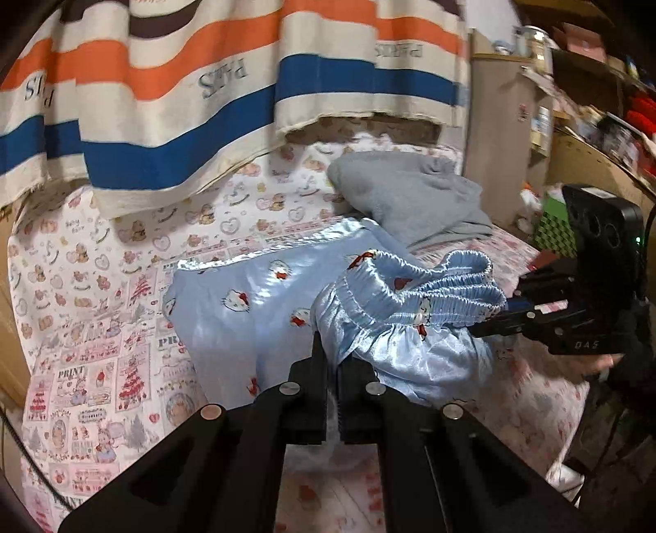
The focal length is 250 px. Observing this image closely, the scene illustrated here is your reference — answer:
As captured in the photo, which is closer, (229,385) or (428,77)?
(229,385)

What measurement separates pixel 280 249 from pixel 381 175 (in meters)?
0.22

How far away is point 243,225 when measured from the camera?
437mm

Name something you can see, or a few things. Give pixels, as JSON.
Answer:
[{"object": "bed", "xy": [82, 328]}]

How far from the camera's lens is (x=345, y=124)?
0.53 metres

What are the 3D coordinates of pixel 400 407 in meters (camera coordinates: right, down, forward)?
(0.023, 0.041, 0.067)

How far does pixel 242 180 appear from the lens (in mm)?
383

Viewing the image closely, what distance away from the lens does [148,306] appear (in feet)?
0.85

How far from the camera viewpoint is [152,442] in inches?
5.10

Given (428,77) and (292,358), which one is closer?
(292,358)

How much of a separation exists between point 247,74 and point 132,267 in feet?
1.24

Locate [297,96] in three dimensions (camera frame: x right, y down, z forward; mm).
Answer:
(-38, -234, 274)

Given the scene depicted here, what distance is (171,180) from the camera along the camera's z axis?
0.26 meters

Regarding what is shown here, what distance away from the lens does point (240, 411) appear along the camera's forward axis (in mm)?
71

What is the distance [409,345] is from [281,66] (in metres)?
0.36

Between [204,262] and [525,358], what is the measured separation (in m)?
0.44

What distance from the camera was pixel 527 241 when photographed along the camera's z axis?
0.51 meters

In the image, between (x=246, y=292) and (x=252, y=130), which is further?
(x=252, y=130)
